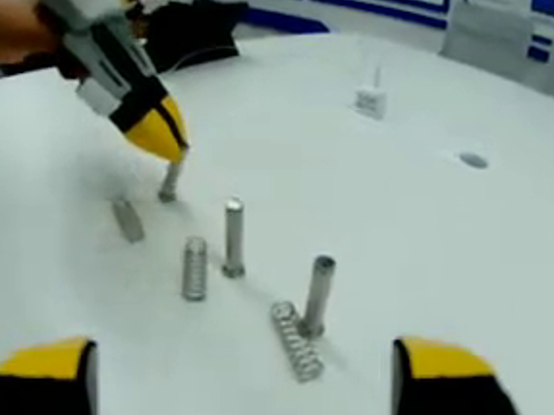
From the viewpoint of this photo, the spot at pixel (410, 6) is 2.173 m away.
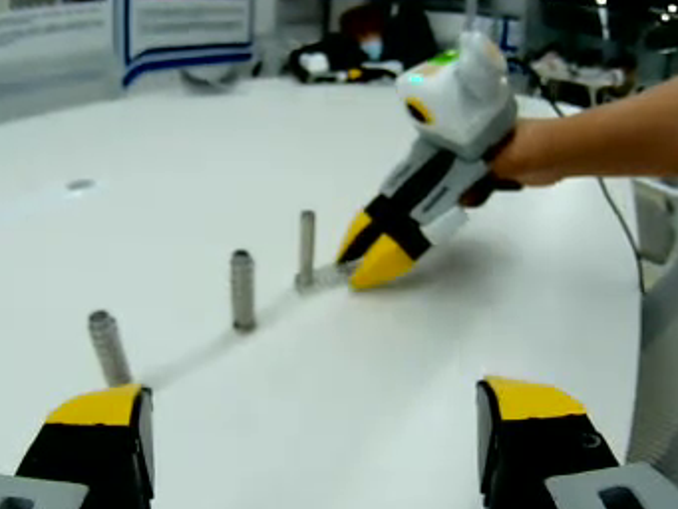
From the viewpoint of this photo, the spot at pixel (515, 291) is 0.331 m away.
